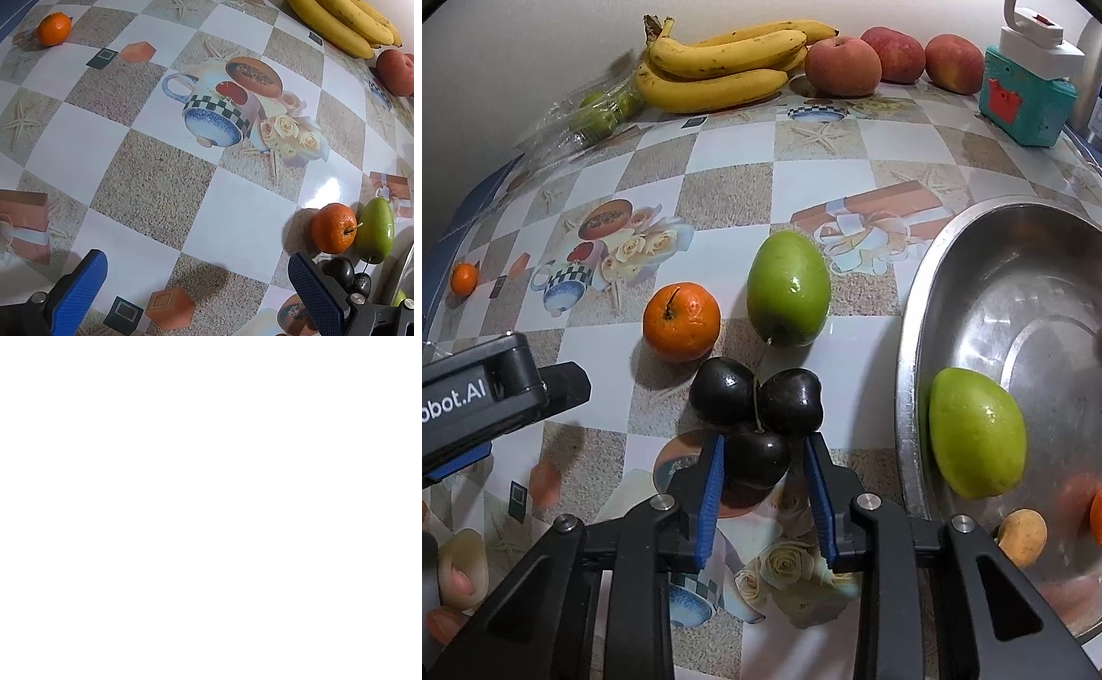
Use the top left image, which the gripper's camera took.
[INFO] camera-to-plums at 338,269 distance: 12.5 cm
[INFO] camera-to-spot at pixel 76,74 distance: 15.2 cm
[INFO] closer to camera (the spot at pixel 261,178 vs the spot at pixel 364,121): the spot at pixel 261,178
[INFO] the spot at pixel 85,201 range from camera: 12.7 cm
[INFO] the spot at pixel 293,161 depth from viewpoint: 16.1 cm
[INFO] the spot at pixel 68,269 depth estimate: 11.1 cm
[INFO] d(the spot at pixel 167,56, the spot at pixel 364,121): 21.2 cm
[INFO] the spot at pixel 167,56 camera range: 16.9 cm
